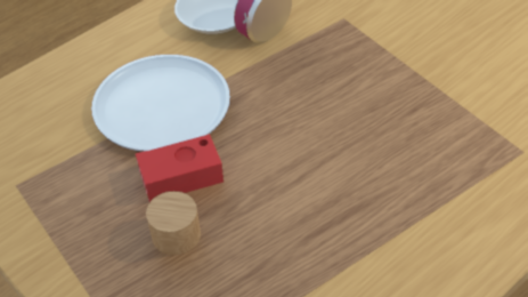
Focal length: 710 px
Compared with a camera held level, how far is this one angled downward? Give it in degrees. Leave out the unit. 47
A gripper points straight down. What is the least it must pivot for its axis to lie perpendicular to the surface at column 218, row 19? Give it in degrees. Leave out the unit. 0
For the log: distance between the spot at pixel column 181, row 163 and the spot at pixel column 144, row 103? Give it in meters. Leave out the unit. 0.152
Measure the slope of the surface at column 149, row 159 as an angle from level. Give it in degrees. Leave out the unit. 0
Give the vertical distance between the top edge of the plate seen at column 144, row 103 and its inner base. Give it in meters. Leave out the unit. 0.009
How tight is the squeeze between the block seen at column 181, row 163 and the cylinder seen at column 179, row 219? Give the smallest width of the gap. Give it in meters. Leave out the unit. 0.028
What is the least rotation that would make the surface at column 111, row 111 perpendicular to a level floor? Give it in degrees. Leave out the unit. 89
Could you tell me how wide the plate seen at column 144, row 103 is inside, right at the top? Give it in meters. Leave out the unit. 0.170
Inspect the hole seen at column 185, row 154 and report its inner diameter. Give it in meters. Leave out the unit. 0.025
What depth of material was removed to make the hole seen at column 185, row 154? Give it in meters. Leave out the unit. 0.004
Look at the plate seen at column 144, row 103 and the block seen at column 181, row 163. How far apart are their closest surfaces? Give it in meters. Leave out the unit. 0.013
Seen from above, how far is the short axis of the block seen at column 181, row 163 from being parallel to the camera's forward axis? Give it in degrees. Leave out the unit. 19
